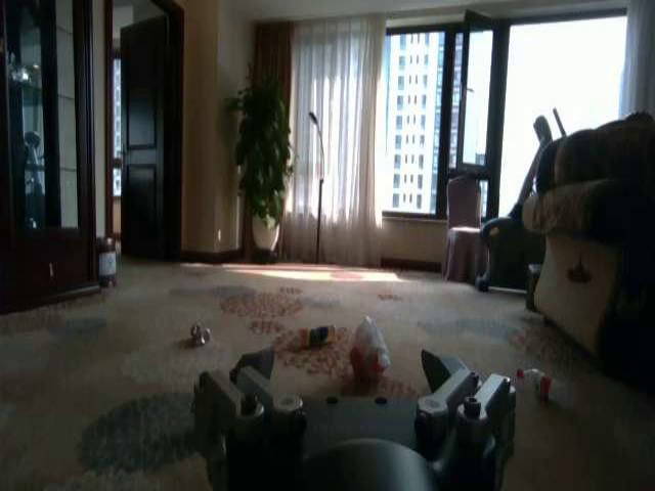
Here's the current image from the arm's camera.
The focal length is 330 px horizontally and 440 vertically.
Judging by the image, how wide do you think the tall plant @ (262, 147) is? Use a full sentence.
Answer:
The width across the tall plant @ (262, 147) works out to 2.0 feet.
